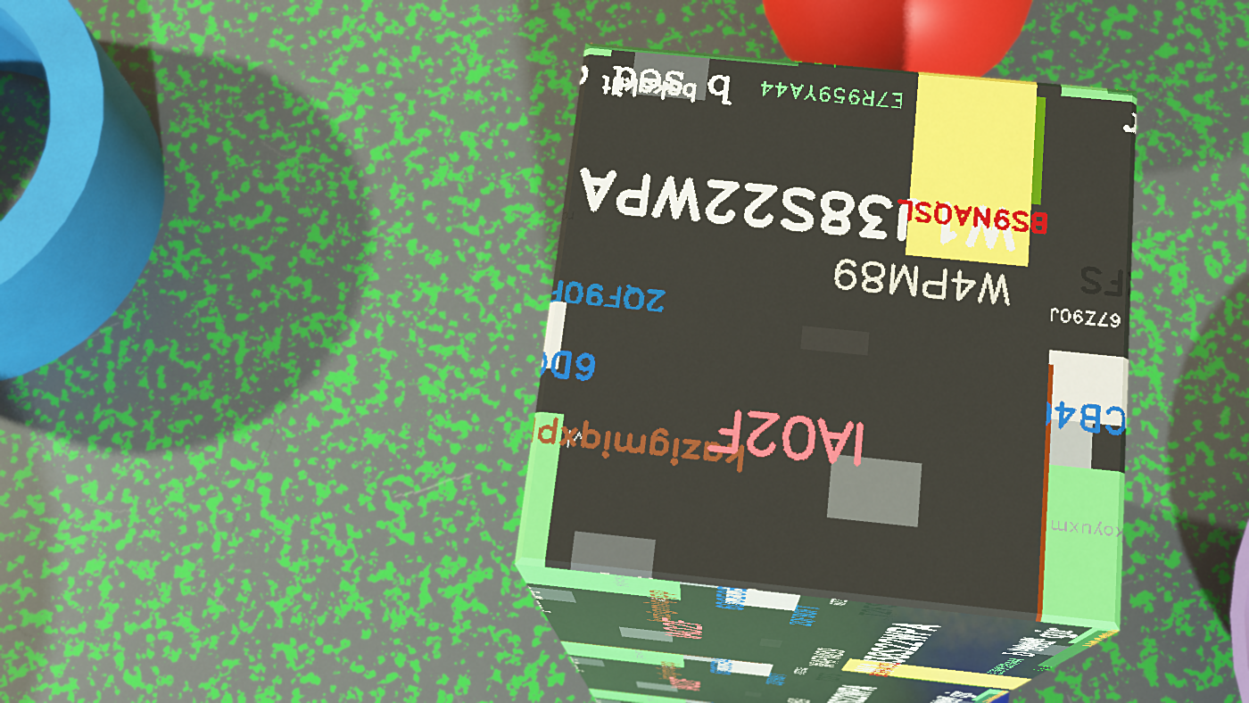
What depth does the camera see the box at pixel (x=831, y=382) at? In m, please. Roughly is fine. approx. 0.21 m
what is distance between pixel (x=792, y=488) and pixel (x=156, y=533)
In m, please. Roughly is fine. approx. 0.25 m
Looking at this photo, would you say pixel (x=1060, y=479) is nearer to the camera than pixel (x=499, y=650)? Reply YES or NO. YES
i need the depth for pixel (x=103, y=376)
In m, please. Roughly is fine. approx. 0.43 m
